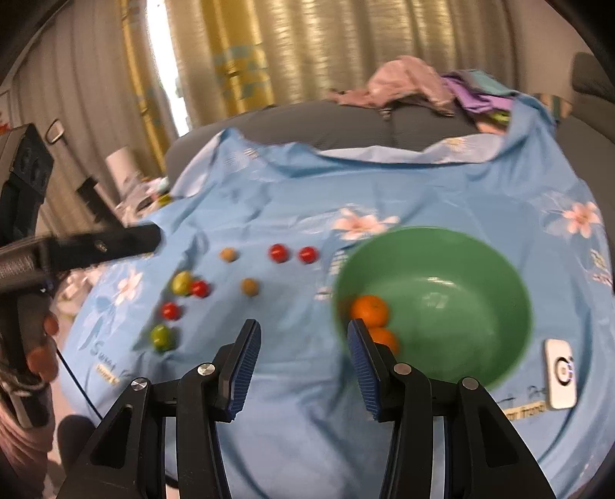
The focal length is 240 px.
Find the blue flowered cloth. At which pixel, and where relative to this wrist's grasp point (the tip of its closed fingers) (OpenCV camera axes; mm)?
(292, 200), offset (-31, -177, 384)

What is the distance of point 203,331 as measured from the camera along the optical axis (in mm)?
293

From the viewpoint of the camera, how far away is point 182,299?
1.128 ft

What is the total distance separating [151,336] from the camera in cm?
26.4

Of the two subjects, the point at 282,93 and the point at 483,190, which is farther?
the point at 282,93

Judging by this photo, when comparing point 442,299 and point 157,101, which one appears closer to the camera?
point 442,299

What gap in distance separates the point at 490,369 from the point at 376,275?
0.175m

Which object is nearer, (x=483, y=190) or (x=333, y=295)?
(x=333, y=295)

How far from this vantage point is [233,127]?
0.582 m

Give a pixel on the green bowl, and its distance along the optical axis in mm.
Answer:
(496, 269), 203 mm

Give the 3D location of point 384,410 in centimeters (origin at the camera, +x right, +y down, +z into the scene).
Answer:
(2.4, 4.6, 6.1)

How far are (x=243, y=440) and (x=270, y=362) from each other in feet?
0.303

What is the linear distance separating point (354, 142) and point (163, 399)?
2.169 ft

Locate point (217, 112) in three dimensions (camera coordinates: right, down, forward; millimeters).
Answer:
(-434, -742, 931)

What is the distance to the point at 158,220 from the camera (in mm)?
569

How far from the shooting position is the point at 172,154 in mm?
675

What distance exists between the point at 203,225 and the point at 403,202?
0.434 m

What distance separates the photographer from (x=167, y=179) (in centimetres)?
73.5

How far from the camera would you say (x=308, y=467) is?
0.500 ft
